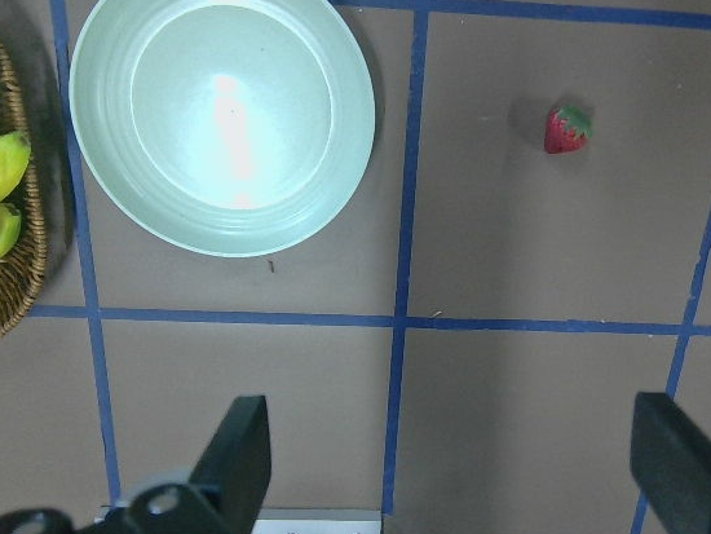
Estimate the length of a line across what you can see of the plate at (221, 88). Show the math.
True size ~ 19.5 cm
Edge pixels: (71, 104), (374, 104)
Size in pixels = 374 - 71 = 303 px
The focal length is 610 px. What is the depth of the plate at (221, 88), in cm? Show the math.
Depth = focal length * true size / size in pixels = 610 * 19.5 / 303 = 39.3 cm
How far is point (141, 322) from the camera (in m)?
0.470
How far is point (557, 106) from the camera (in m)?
0.429
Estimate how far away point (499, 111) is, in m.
0.429
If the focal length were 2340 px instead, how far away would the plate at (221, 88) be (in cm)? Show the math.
Depth = focal length * true size / size in pixels = 2340 * 19.5 / 303 = 150.6 cm
